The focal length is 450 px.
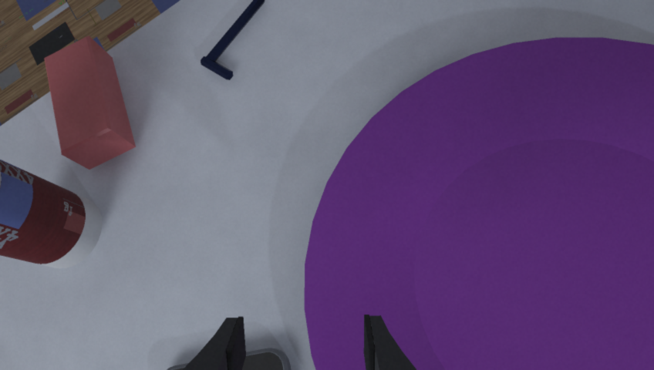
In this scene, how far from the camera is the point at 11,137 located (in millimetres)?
324

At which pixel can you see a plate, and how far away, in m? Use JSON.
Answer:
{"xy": [497, 216], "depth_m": 0.229}

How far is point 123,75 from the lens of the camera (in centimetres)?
32.1

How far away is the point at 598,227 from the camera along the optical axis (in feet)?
0.713

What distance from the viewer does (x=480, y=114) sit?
243mm

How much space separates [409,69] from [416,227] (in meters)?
0.100

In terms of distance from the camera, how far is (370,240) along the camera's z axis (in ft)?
0.760

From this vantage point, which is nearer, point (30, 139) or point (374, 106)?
point (374, 106)

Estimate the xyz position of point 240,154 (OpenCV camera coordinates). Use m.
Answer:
(-0.053, -0.019, 0.279)

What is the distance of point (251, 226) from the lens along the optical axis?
0.261m

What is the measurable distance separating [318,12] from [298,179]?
0.394ft

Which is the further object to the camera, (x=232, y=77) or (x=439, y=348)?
(x=232, y=77)

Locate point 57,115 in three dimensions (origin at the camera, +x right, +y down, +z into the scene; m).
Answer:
(-0.169, -0.044, 0.285)

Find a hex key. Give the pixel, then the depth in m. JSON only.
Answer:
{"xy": [228, 39], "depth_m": 0.306}

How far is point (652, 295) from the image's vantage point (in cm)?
20.3

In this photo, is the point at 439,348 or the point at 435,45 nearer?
the point at 439,348

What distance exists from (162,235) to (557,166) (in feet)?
0.732

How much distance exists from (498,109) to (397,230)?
0.085 m

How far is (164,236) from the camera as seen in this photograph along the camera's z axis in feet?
0.886

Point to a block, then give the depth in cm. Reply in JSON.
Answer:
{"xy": [88, 104], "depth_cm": 28.2}
